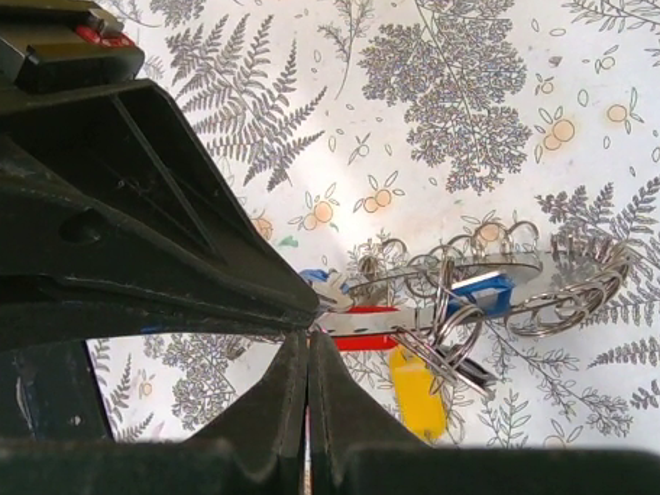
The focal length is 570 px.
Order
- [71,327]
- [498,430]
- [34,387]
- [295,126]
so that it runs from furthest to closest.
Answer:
[34,387], [295,126], [498,430], [71,327]

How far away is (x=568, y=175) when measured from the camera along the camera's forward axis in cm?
27.7

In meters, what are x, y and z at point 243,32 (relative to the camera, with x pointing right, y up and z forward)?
(-0.058, 0.143, 0.383)

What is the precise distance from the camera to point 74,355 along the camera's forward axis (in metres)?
0.395

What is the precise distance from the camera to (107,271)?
0.117 metres

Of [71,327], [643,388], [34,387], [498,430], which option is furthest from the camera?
[34,387]

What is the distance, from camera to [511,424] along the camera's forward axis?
264mm

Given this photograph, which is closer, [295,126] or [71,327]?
[71,327]

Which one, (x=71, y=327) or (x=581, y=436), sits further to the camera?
(x=581, y=436)

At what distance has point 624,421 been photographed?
0.806 feet

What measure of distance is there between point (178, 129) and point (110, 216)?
0.056m

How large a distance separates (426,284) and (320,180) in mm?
90

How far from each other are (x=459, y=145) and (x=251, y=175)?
0.129 metres

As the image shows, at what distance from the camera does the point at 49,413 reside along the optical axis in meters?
0.395

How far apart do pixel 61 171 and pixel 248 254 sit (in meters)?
0.052

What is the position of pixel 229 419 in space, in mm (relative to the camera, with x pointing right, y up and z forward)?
(-16, -27, 87)

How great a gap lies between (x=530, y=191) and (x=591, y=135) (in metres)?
0.038

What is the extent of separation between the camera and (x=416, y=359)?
0.286 meters

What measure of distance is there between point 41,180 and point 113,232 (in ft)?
0.057

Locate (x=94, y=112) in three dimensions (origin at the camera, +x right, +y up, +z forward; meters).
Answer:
(-0.055, 0.031, 0.131)

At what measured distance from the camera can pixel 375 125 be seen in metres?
0.327

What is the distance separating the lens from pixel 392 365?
285 millimetres

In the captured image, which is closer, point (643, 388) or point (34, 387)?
point (643, 388)
